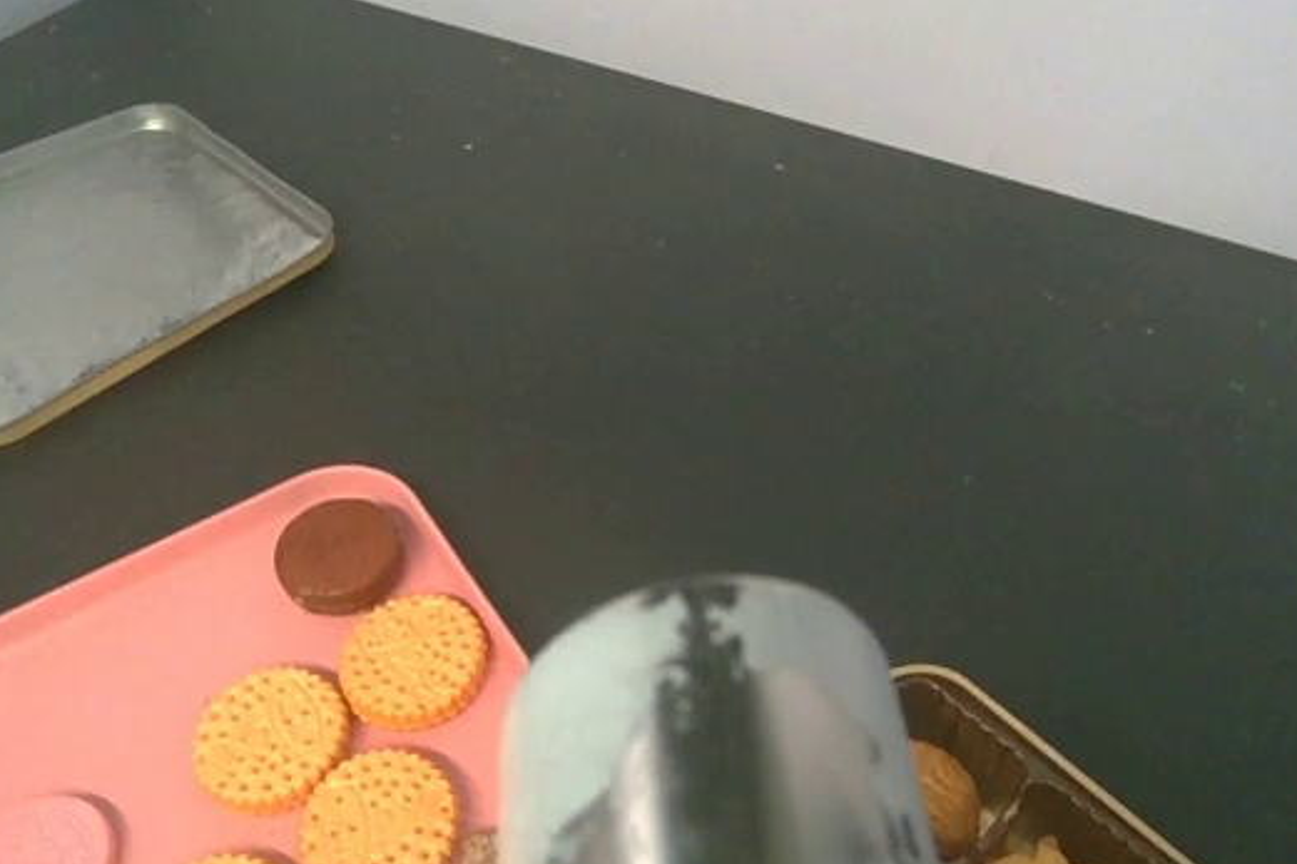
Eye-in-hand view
Q: Can you estimate how wide the brown cookie at (339,544) actually is, in cm?
A: roughly 4.4 centimeters
Q: Camera-to-pink tray range, in cm?
A: roughly 35.4 centimeters
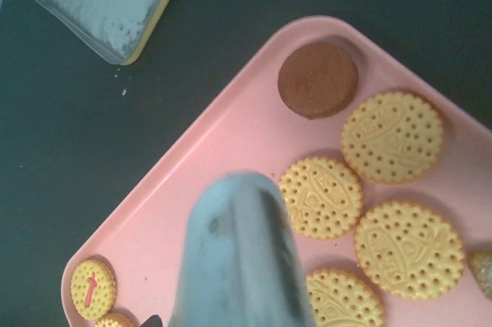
Q: Camera-to-brown cookie at (317,80) range, in cm?
A: roughly 18.7 centimeters
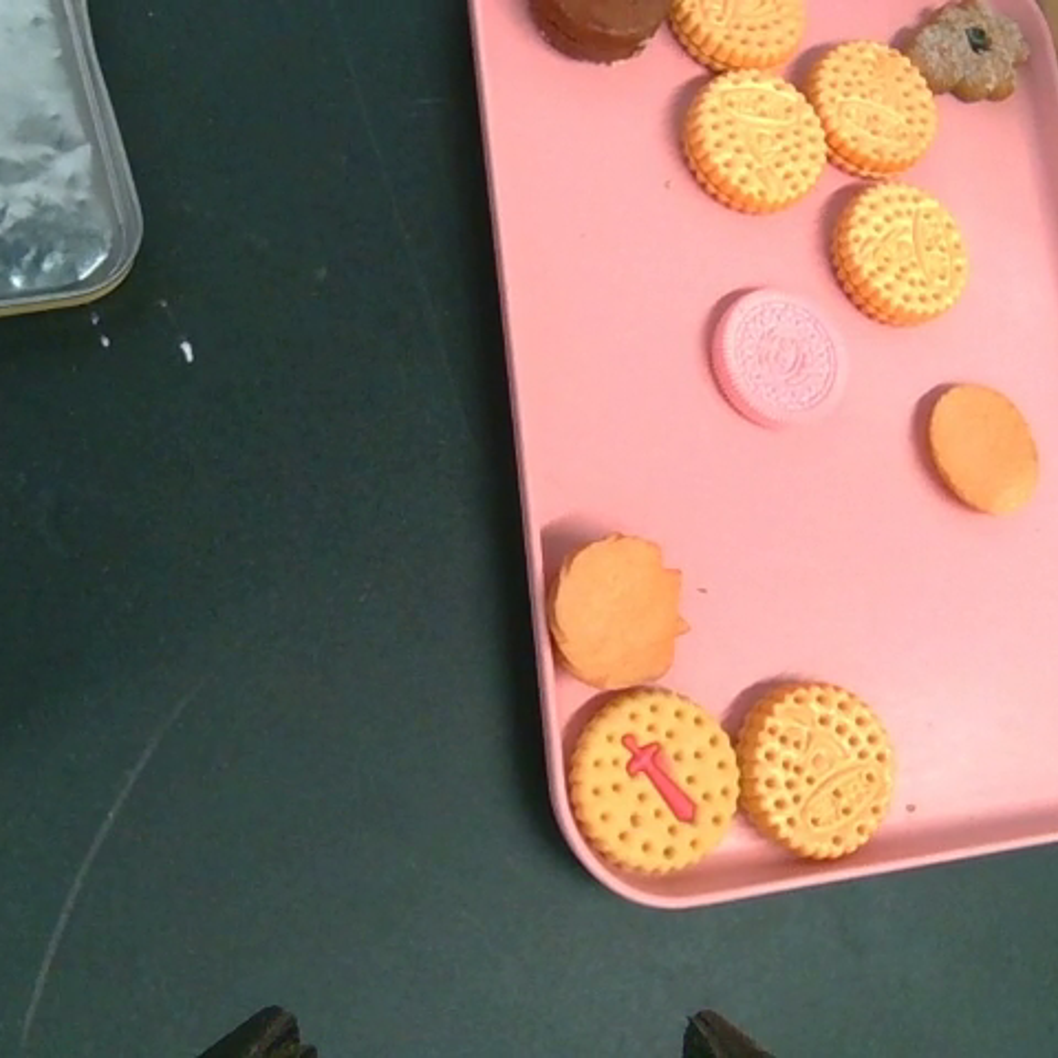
Q: Camera-to-pink tray range, in cm?
A: roughly 30.3 centimeters
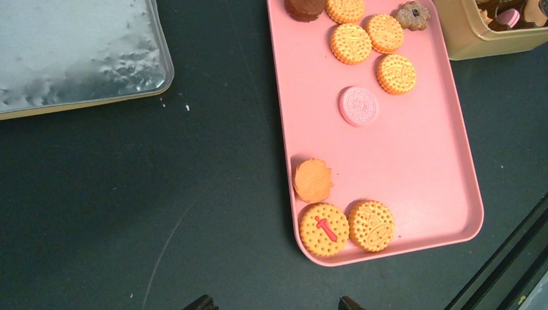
Q: Camera-to-pink tray range, in cm?
A: roughly 30.3 centimeters
